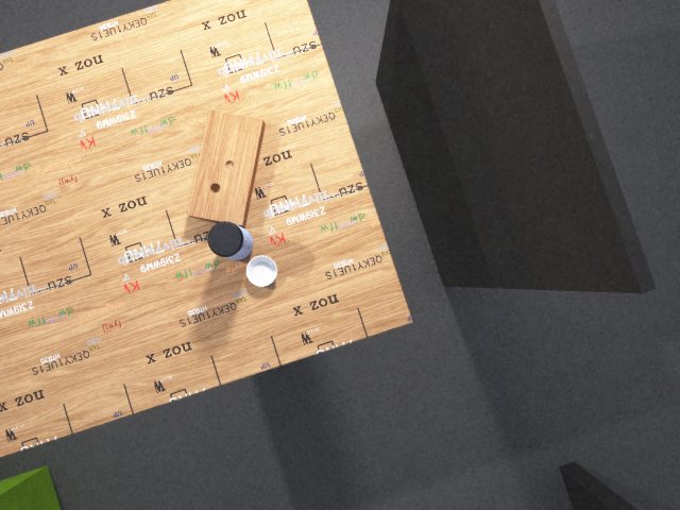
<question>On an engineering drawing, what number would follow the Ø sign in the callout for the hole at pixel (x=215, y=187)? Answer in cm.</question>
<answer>2.0 centimetres</answer>
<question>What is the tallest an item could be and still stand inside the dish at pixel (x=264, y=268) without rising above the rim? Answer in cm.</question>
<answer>1.4 centimetres</answer>
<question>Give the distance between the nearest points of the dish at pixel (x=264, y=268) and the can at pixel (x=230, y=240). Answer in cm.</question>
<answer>1.3 centimetres</answer>
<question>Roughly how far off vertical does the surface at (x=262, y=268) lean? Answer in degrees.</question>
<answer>89°</answer>
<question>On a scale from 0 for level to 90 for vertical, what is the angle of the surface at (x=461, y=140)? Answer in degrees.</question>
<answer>90°</answer>
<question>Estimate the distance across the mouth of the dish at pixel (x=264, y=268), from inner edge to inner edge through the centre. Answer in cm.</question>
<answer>5.8 centimetres</answer>
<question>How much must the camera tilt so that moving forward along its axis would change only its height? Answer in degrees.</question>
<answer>3°</answer>
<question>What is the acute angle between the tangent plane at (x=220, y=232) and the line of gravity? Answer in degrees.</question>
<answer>89°</answer>
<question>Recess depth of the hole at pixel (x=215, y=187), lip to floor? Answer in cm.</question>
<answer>1.4 centimetres</answer>
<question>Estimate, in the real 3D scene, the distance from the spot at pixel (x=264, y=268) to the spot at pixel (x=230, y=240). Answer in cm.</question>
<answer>13.5 centimetres</answer>
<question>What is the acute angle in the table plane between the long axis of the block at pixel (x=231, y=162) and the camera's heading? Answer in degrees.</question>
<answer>9°</answer>
